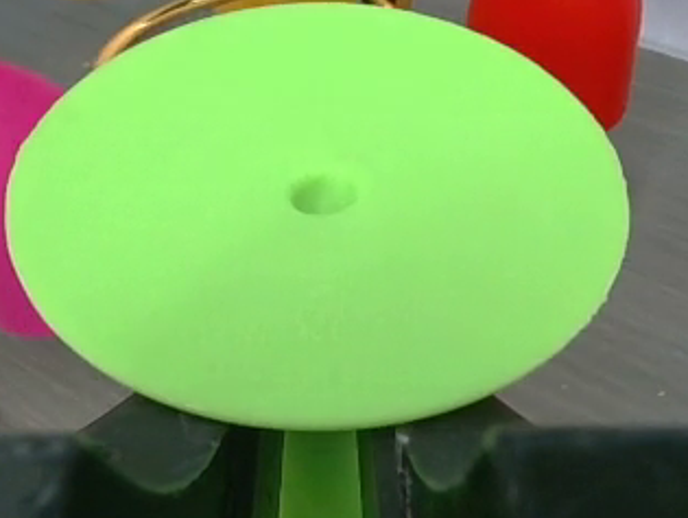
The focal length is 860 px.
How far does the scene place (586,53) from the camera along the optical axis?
357 mm

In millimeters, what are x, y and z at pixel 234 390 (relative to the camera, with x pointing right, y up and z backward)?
(-11, -13, -84)

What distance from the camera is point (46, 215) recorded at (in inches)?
3.92

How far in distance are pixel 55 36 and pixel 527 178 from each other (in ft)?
2.180

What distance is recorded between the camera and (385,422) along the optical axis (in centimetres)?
8.4

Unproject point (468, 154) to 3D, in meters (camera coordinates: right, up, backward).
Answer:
(0.016, 0.013, -0.108)

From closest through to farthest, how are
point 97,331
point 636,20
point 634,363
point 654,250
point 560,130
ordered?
point 97,331 < point 560,130 < point 636,20 < point 634,363 < point 654,250

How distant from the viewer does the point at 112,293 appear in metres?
0.092

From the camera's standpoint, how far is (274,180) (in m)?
0.106

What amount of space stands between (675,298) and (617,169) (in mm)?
416

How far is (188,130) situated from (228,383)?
0.040m

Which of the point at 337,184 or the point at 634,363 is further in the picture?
the point at 634,363

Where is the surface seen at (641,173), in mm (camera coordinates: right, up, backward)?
(190, 55, -550)

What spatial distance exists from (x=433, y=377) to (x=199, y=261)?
0.096ft

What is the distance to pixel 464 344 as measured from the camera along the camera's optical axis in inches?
3.49

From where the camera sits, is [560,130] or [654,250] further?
[654,250]

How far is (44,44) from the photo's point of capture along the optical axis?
685 mm

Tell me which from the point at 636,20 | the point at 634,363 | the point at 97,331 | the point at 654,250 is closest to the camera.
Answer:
the point at 97,331

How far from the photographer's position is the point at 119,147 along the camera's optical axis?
108 millimetres

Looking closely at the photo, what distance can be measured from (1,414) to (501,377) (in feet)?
1.467

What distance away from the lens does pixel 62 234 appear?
0.098m

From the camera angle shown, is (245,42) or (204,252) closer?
(204,252)

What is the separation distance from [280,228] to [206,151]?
0.017 m
